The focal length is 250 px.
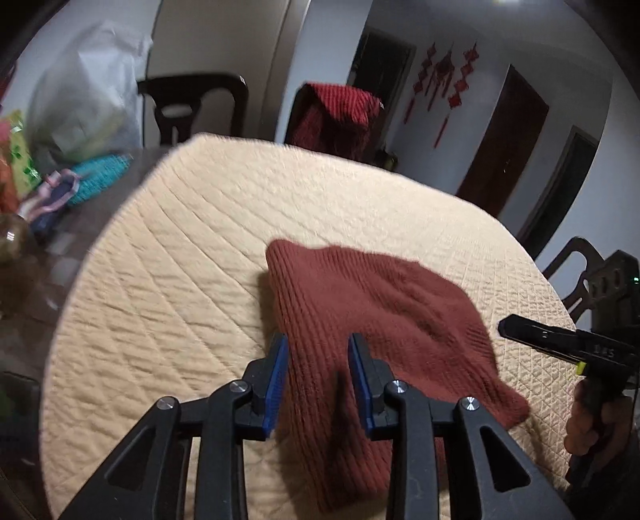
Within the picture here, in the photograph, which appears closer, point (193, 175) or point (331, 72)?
point (193, 175)

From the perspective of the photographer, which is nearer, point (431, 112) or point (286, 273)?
point (286, 273)

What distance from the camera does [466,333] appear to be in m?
0.174

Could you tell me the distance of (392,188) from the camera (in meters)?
0.485

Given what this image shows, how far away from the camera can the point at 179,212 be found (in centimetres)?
26.1

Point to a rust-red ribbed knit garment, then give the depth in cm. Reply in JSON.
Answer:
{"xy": [372, 316], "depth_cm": 16.3}

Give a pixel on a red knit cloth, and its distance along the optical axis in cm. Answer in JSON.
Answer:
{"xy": [336, 116], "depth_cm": 80.4}

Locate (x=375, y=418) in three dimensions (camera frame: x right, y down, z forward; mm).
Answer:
(19, 45, 67)

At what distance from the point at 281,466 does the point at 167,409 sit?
9.4 cm

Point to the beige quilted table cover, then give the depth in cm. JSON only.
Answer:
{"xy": [168, 280], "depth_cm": 19.1}

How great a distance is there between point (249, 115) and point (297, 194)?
73.4 cm

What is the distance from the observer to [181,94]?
0.454 m

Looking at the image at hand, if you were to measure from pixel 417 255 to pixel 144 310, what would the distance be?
0.322 meters

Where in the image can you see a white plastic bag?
(80, 100)

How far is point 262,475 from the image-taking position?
0.355 feet

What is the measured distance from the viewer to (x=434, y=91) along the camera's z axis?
2075 millimetres

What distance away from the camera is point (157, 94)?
16.44 inches

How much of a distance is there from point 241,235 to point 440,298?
0.211 meters

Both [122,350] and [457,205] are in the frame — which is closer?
[122,350]

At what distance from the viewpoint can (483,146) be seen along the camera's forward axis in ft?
5.858

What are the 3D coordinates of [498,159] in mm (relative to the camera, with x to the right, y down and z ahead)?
(2052, -1305, 1980)
